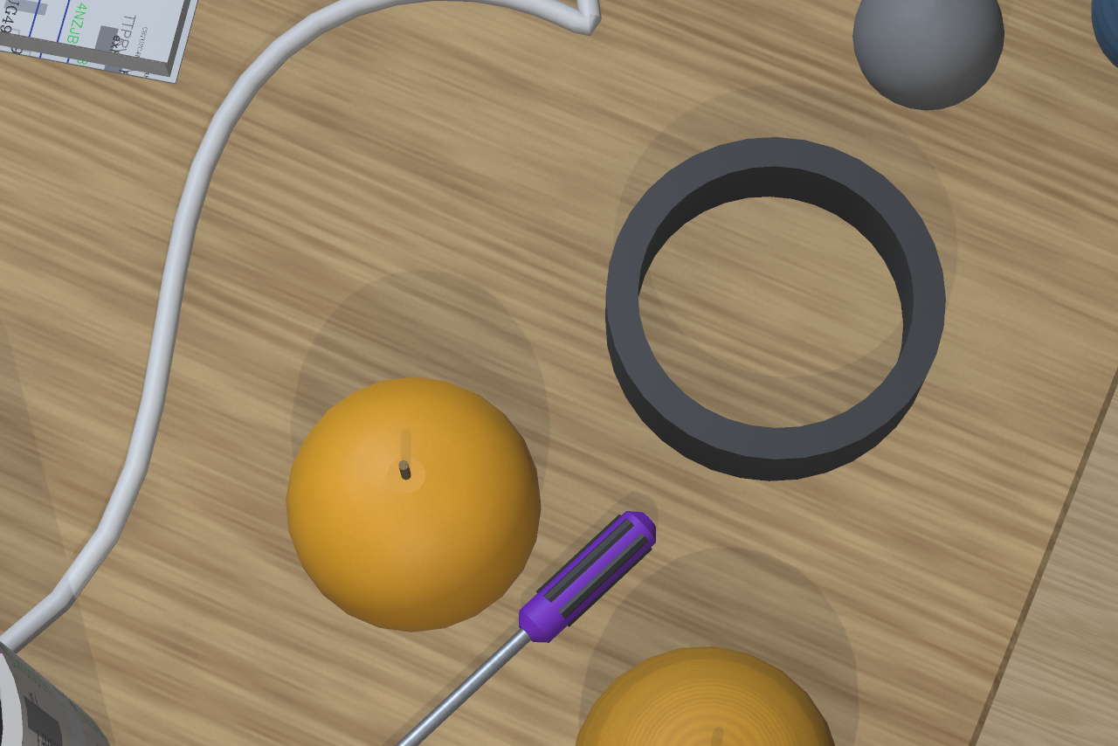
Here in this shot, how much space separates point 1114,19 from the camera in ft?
2.307

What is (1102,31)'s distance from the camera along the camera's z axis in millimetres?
709

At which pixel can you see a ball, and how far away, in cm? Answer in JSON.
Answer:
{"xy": [928, 49], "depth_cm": 69.3}

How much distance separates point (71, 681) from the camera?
683 mm

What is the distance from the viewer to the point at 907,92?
0.703m

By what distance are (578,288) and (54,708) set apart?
0.203m

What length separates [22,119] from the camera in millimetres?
731

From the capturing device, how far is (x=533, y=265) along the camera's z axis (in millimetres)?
716

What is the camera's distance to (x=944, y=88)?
27.55 inches

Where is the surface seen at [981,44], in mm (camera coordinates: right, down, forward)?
(118, -91, 696)

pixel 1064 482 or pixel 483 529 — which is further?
pixel 1064 482

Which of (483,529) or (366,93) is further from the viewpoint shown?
(366,93)

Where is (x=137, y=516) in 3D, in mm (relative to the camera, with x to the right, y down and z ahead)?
(-118, 40, 696)

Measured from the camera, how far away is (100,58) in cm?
73.0

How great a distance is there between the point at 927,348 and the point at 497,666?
14.6 cm

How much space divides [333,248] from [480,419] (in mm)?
96

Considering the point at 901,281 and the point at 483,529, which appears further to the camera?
the point at 901,281
